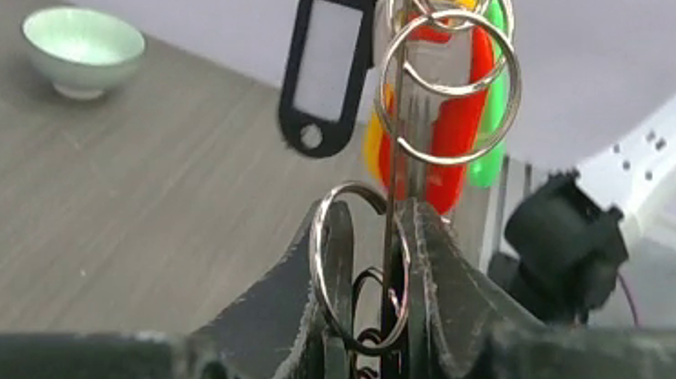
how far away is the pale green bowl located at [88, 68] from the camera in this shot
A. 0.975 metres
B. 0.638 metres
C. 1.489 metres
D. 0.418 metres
B
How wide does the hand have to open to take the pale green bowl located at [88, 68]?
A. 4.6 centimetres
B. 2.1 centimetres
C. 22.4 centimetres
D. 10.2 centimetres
D
